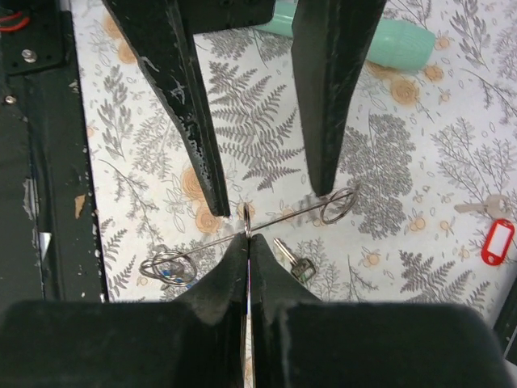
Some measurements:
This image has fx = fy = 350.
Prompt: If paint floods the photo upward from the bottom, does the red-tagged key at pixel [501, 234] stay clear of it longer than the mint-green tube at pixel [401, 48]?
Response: No.

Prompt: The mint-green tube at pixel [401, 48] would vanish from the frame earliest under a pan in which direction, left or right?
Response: Left.

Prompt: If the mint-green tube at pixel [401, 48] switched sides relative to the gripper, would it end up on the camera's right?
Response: No.

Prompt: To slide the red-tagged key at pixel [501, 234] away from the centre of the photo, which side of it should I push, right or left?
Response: Left.

